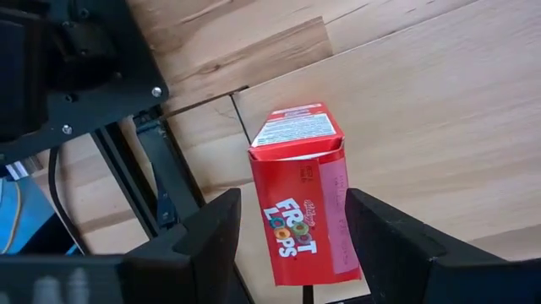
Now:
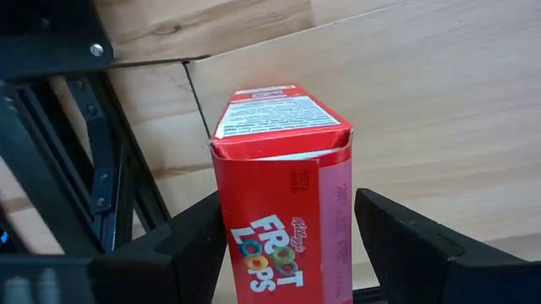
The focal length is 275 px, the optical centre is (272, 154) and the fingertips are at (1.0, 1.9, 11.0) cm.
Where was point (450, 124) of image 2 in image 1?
[460, 125]
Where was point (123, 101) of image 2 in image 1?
[175, 131]
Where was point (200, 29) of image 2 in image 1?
[237, 65]
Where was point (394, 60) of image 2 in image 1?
[405, 75]
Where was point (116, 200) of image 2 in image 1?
[177, 213]
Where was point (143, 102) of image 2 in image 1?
[191, 130]
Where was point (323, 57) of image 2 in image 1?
[343, 78]
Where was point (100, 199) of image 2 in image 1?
[165, 214]
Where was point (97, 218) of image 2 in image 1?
[163, 229]
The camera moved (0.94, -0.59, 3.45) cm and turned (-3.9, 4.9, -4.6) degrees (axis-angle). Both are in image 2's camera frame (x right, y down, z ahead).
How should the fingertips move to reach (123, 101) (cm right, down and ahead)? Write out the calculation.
Match in image 1: (175, 131)
Lens distortion: small
Without the rotation = (175, 131) rotated by (3.9, -4.9, 4.6) degrees = (150, 102)
Shift in x = 150 - 123 = 27 px
Pixels from centre = 150 - 272 = -122 px
Depth = (focal length * move right - pixels from centre * move ahead) / shift = (275 * 0.94 - (-122) * 3.45) / 27 = (258.5 - (-420.9)) / 27 = 679.4 / 27 = 25.2 cm
Right of the camera = (x - centre x) * depth / focal length = (123 - 272) * 25.2 / 275 = -13.7 cm
Down from the camera = (y - centre y) * depth / focal length = (101 - 154) * 25.2 / 275 = -4.9 cm
Offset = (right, down, depth) - fingertips = (-13.7, -4.9, 25.2) - (1.0, 1.9, 11.0) = (-14.7, -6.8, 14.2) cm
Would the fingertips close on that exact spot? no
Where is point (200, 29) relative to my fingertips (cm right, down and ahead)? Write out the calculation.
Match in image 1: (237, 65)
Lens distortion: small
Without the rotation = (237, 65) rotated by (3.9, -4.9, 4.6) degrees = (220, 39)
Shift in x = 220 - 200 = 20 px
Pixels from centre = 220 - 272 = -52 px
Depth = (focal length * move right - pixels from centre * move ahead) / shift = (275 * 0.94 - (-52) * 3.45) / 20 = (258.5 - (-179.4)) / 20 = 437.9 / 20 = 21.9 cm
Right of the camera = (x - centre x) * depth / focal length = (200 - 272) * 21.9 / 275 = -5.7 cm
Down from the camera = (y - centre y) * depth / focal length = (29 - 154) * 21.9 / 275 = -10.0 cm
Offset = (right, down, depth) - fingertips = (-5.7, -10.0, 21.9) - (1.0, 1.9, 11.0) = (-6.7, -11.9, 10.9) cm
Would the fingertips close on that exact spot? no
